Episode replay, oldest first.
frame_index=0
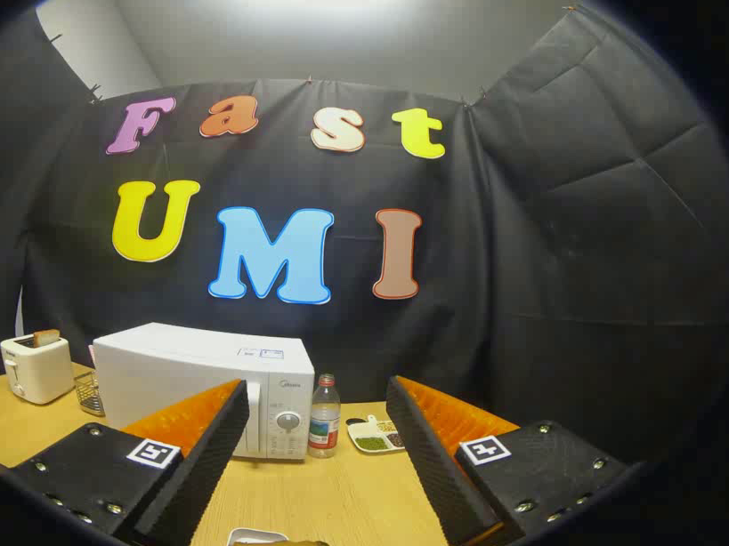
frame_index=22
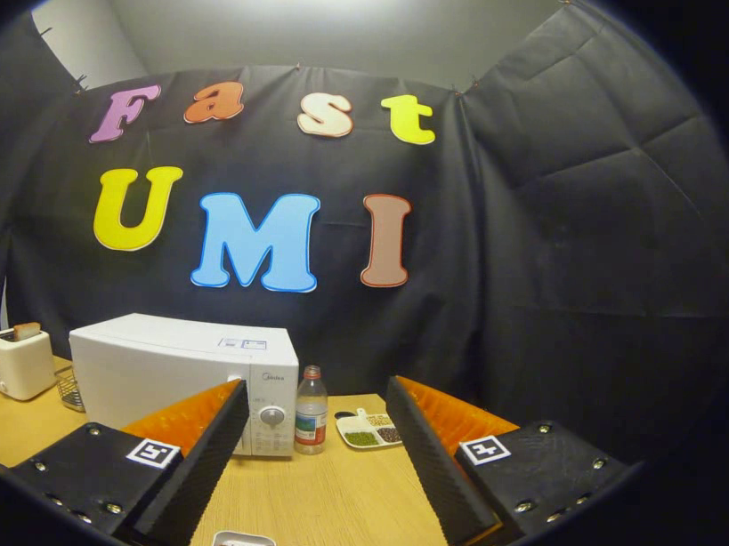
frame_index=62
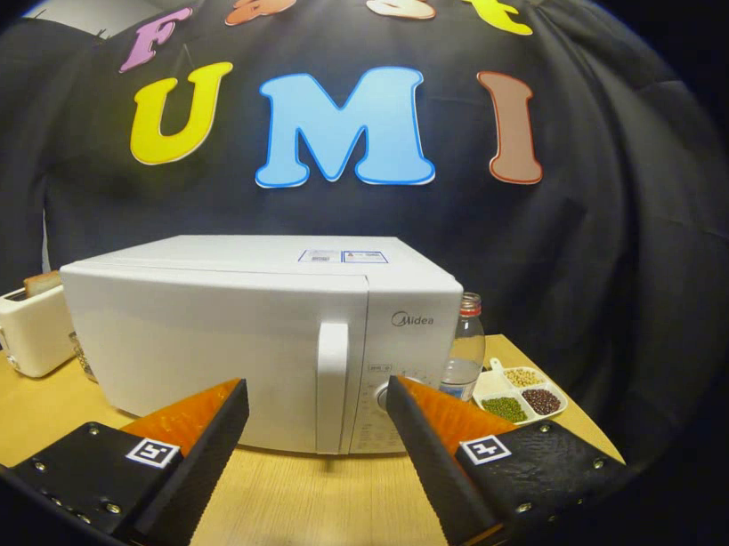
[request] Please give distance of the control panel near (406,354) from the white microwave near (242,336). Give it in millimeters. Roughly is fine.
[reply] 122 millimetres
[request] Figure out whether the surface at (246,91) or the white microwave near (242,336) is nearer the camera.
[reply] The white microwave near (242,336)
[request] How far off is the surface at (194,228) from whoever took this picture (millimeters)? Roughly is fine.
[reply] 565 millimetres
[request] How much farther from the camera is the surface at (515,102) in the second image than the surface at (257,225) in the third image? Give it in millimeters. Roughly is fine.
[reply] 130 millimetres
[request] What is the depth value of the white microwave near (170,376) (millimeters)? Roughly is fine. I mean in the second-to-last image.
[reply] 327 millimetres
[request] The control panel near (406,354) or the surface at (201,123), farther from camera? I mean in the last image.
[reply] The surface at (201,123)
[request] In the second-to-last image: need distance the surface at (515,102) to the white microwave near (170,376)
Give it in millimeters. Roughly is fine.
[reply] 1183 millimetres
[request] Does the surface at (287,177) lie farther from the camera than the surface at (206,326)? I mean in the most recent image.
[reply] Yes
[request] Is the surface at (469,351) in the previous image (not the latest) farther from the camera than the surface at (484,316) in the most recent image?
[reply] Yes
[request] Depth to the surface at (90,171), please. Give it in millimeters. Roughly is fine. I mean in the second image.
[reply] 602 millimetres
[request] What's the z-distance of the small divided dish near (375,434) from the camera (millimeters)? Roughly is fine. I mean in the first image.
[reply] 563 millimetres
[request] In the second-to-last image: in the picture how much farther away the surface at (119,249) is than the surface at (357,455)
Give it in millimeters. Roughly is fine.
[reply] 183 millimetres
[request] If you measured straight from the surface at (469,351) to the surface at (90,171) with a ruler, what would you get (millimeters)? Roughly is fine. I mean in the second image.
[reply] 1405 millimetres
